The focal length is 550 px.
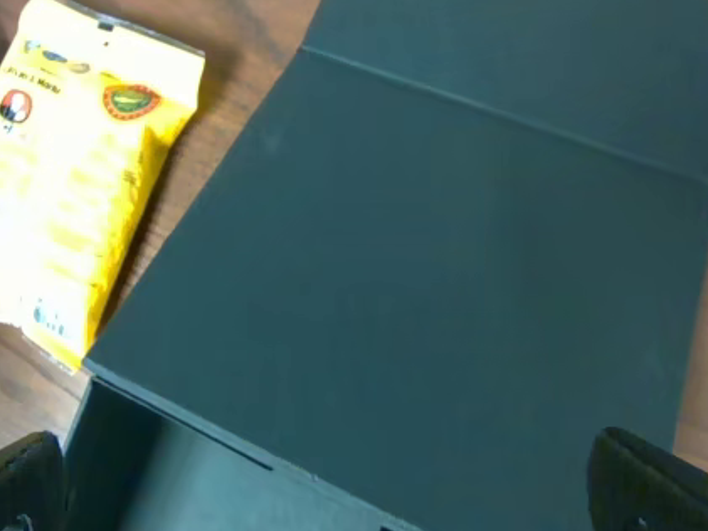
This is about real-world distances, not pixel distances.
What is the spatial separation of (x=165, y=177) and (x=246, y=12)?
0.311 feet

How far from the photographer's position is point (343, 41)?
267 mm

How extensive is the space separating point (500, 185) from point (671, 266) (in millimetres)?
74

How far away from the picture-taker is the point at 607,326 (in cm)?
20.9

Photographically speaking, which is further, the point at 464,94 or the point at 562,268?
the point at 464,94

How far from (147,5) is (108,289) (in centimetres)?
15.4

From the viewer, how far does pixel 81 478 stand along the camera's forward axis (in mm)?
211

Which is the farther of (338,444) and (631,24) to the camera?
(631,24)

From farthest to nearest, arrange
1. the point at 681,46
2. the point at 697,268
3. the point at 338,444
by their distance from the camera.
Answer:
the point at 681,46 > the point at 697,268 > the point at 338,444

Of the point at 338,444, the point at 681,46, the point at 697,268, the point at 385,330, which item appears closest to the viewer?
the point at 338,444

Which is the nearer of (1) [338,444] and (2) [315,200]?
(1) [338,444]

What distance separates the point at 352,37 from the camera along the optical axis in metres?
0.267

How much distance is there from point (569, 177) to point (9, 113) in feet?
0.886

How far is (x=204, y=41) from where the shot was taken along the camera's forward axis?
0.282 m

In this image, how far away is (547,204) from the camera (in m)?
0.233

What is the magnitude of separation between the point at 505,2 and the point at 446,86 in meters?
0.048

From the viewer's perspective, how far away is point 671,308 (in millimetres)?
215

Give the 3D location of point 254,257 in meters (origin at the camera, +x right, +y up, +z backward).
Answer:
(-0.039, 0.003, -0.214)

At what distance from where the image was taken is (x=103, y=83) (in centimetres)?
26.3

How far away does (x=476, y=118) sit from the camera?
0.824 feet

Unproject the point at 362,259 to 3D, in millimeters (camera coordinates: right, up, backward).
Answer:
(3, 2, -216)

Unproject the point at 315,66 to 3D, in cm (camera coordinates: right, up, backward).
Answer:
(-1.9, 9.6, -26.3)

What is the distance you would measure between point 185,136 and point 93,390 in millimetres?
142
